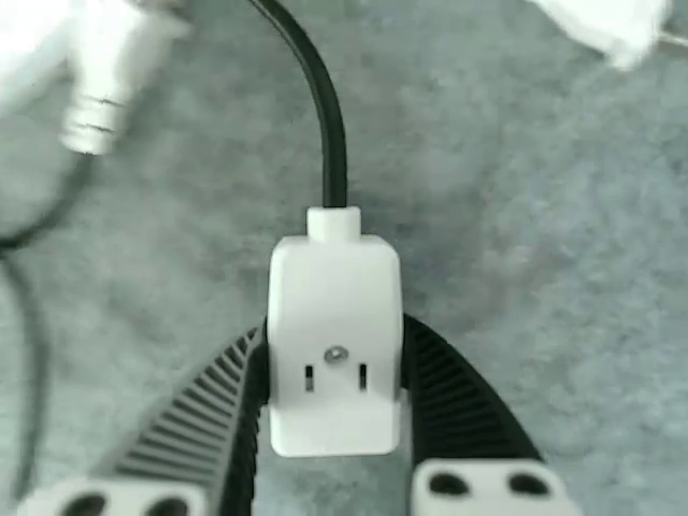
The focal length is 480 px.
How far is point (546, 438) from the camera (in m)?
0.135
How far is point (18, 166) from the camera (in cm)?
12.7
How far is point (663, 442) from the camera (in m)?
0.132
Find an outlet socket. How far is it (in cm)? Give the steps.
Pixel: (334, 302)
Endpoints: (332, 209), (338, 455)
Span in pixels = √((338 − 332)² + (455 − 209)²) = 246 px
True span ≈ 5.7 cm
Distance = focal length × true span / span in pixels = 480 × 5.7 / 246 = 11.1 cm
